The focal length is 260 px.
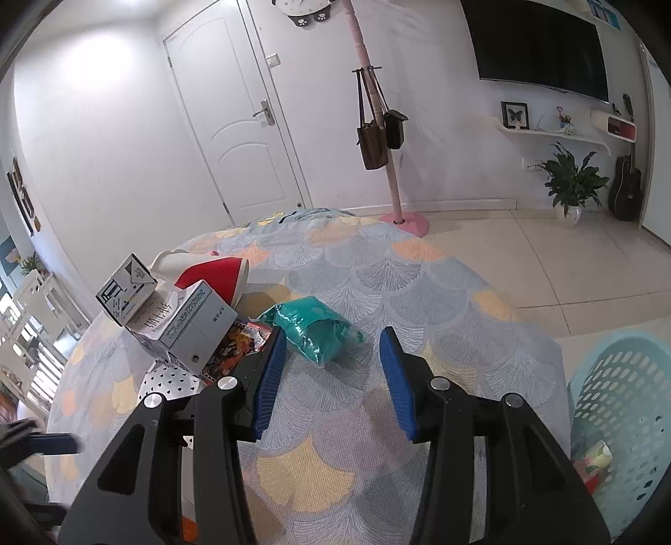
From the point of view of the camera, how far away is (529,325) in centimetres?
15.0

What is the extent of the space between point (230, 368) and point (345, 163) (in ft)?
5.599

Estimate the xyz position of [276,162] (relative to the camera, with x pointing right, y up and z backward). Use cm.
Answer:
(-43.6, 82.9, -177.5)

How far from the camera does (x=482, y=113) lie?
1165 mm

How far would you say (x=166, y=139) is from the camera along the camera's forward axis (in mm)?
1498

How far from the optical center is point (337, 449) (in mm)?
122

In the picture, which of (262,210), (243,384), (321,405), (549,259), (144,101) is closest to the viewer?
(243,384)

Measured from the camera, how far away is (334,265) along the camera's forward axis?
246 mm

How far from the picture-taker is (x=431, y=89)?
1175mm

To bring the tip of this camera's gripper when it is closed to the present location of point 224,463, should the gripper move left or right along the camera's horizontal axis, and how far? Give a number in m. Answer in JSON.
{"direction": "left", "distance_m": 0.028}

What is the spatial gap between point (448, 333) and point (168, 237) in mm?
2006

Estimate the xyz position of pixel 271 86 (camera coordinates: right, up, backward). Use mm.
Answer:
(-428, 1258, -1375)

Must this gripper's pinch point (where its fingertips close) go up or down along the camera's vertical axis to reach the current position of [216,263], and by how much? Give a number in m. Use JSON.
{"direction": "up", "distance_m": 0.044}

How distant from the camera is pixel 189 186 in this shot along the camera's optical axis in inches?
70.42

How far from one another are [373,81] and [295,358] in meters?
1.393

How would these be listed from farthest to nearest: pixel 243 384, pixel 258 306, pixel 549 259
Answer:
pixel 549 259, pixel 258 306, pixel 243 384

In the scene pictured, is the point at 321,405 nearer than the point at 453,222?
Yes

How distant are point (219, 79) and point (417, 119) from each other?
1450 millimetres

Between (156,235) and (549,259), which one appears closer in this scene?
(549,259)

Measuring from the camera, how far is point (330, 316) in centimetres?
17.0

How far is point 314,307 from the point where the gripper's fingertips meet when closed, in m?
0.049

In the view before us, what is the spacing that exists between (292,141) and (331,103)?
0.397 meters

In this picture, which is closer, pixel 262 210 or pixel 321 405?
pixel 321 405

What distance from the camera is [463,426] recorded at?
0.056m

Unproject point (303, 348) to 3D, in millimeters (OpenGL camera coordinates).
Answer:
(-20, -48, -158)

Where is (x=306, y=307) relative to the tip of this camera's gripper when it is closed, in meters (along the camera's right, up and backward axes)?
(-0.021, 0.013, -0.044)

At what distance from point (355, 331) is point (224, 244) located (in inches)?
9.27
